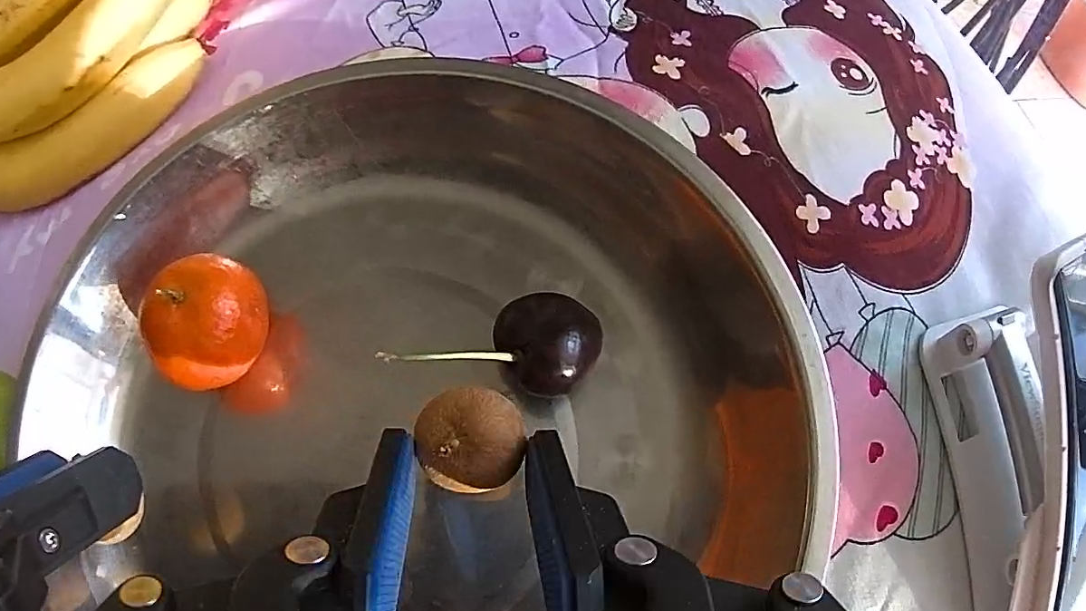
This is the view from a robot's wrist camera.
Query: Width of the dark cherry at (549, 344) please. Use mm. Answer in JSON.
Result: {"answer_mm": 28}
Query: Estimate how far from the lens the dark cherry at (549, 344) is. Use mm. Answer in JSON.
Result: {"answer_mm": 136}
